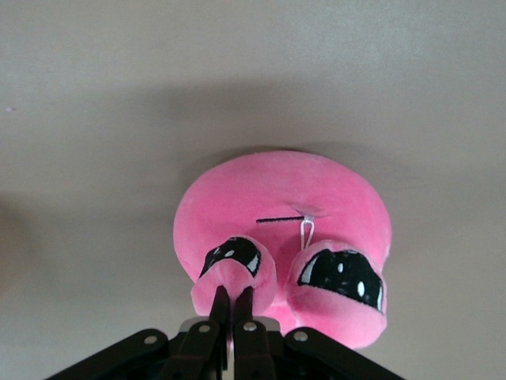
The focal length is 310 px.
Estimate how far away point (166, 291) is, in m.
0.40
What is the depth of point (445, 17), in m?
0.25
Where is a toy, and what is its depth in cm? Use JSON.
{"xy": [285, 223], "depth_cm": 20.9}
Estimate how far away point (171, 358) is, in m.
0.09
